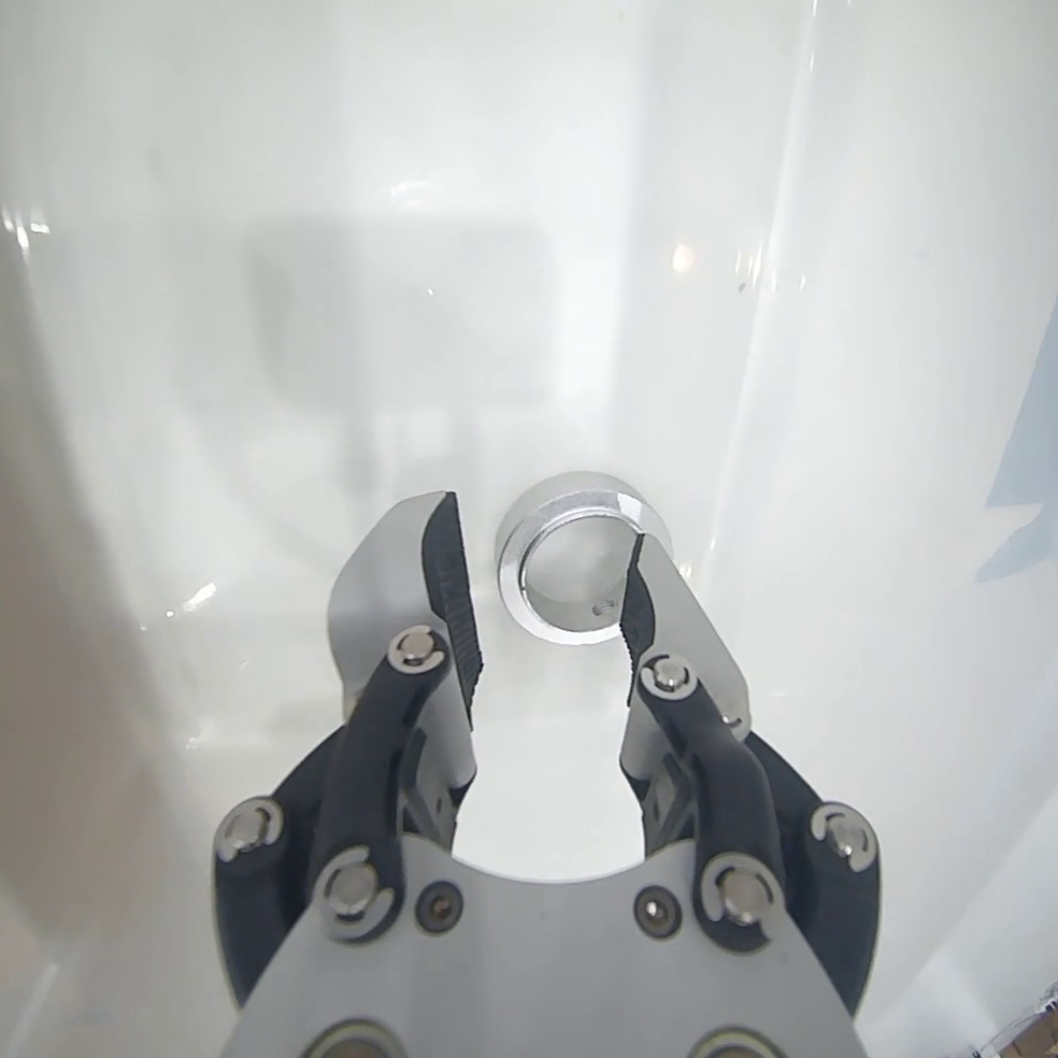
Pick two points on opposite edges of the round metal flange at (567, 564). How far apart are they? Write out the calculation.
True size ≈ 5.0 cm
Opposite edges: (527, 629), (620, 481)
Size in pixels = sqrt((620 - 527)^2 + (629 - 481)^2) = 175 px
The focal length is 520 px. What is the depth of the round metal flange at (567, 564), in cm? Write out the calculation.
Distance from the camera = focal length * true size / size in pixels = 520 * 5.0 / 175 = 14.9 cm
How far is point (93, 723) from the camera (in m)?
0.13
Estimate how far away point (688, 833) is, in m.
0.07
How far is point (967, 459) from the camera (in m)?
0.17
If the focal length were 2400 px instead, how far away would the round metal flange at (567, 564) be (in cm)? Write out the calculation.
Distance from the camera = focal length * true size / size in pixels = 2400 * 5.0 / 175 = 68.6 cm
